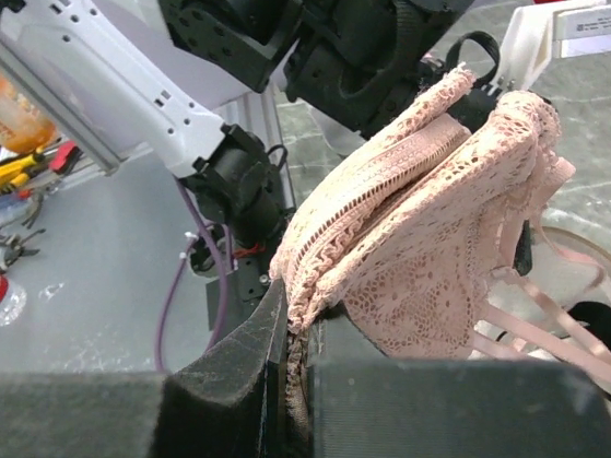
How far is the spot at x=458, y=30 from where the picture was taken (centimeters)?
69
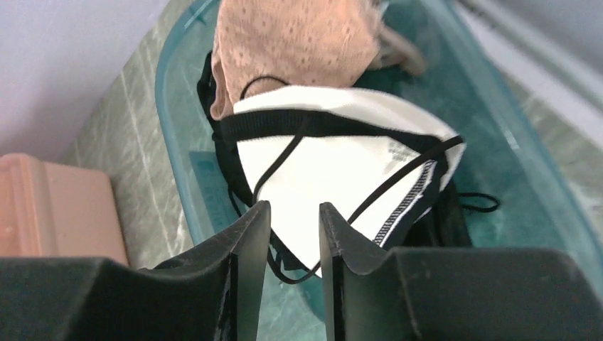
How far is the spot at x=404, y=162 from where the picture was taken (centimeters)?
20
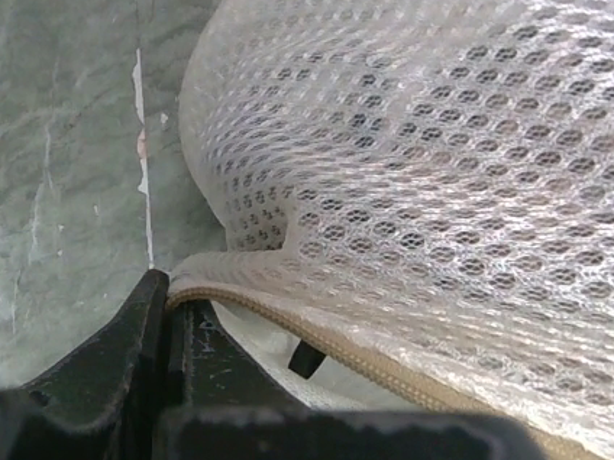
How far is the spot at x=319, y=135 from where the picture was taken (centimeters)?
12
